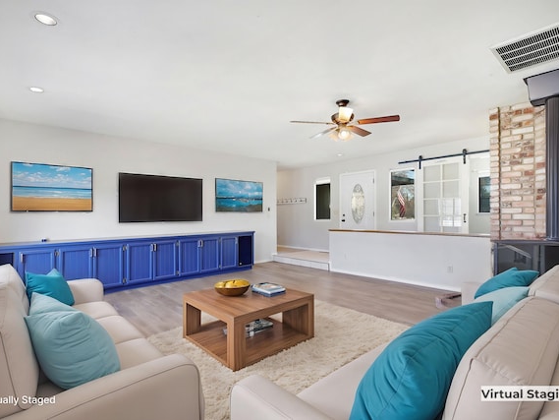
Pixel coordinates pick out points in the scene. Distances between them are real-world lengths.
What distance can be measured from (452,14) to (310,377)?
268 centimetres

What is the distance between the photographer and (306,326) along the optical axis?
273cm

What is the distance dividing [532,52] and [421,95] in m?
1.05

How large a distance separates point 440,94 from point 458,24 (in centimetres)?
140

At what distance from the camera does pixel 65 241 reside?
171 inches

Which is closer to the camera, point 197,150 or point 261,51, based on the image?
point 261,51

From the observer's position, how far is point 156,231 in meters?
5.53

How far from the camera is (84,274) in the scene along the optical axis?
4.33 m

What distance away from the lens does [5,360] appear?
98 cm

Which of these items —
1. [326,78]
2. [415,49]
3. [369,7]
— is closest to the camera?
[369,7]

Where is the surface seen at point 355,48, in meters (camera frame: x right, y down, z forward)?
(0.62, -1.32, 2.47)

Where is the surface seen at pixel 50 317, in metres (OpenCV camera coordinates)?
(-0.95, 0.44, 1.25)

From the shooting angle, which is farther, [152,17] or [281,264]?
[281,264]

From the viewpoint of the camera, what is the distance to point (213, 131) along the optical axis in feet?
15.8

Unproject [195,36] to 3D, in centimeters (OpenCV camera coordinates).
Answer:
(-65, -132, 230)

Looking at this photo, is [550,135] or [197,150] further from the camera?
[197,150]

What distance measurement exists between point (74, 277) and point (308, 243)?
226 inches

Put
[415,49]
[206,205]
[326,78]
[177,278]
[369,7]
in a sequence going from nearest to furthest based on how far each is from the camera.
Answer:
[369,7] → [415,49] → [326,78] → [177,278] → [206,205]

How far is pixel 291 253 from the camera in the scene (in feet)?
25.6

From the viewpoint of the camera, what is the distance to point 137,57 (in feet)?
8.41

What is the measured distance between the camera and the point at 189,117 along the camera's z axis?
13.6ft

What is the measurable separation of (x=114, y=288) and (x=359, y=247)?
4.16 m

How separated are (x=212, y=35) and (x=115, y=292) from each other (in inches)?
154
